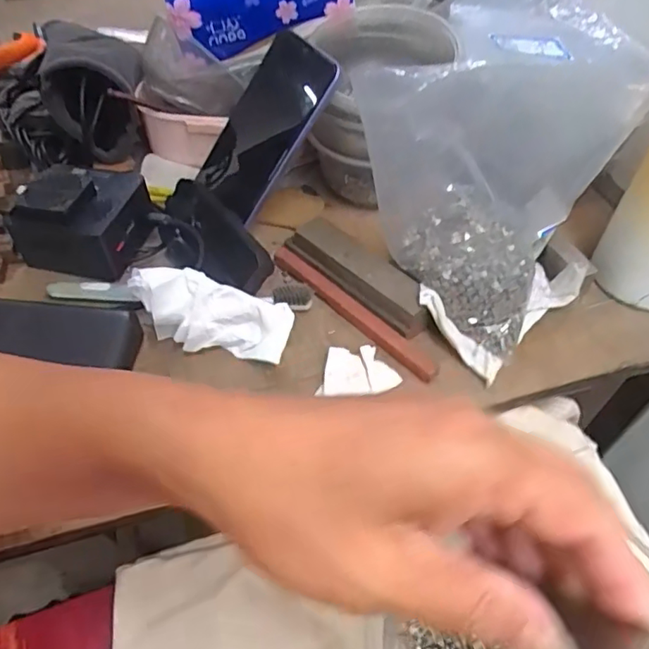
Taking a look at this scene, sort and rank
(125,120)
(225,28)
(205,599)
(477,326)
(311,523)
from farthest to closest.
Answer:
(125,120) → (225,28) → (477,326) → (205,599) → (311,523)

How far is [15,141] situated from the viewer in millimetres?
466

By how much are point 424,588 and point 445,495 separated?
2.5 centimetres

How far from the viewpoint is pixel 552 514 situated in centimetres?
14.6

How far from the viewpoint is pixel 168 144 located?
1.508ft

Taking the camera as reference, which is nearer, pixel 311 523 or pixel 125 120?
pixel 311 523

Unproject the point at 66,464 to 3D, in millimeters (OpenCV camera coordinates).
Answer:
(-80, 43, 173)

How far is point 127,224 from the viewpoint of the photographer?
0.40m

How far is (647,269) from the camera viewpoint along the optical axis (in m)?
0.37

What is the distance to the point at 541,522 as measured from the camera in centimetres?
14.8

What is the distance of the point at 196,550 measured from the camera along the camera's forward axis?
0.32 m

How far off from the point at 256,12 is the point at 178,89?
8.5 centimetres

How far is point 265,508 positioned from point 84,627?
0.715 ft

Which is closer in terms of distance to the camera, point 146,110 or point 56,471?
point 56,471

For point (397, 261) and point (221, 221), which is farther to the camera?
point (221, 221)

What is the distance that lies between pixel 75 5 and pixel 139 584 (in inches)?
30.80

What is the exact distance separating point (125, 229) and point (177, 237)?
0.04m

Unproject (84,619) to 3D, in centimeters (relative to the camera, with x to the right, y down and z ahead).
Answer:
(-12.8, 15.5, 30.2)

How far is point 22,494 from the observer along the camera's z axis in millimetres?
197

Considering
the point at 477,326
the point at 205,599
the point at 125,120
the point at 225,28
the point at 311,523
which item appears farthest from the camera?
the point at 125,120

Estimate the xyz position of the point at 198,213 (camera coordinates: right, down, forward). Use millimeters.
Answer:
(-98, -87, 425)

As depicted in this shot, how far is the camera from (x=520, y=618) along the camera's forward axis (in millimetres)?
151
